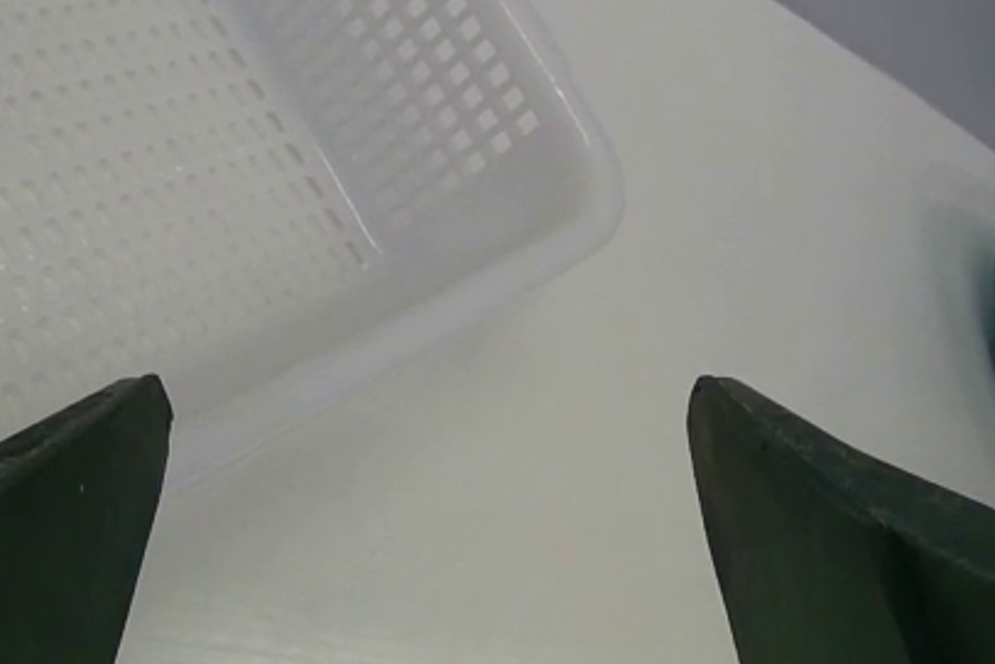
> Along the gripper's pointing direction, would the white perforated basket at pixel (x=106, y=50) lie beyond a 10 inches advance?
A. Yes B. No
B
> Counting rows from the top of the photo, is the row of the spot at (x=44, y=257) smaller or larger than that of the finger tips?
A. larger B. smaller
B
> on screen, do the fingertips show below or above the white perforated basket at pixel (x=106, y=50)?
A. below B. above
A
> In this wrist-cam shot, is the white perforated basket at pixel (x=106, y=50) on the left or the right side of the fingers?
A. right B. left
B
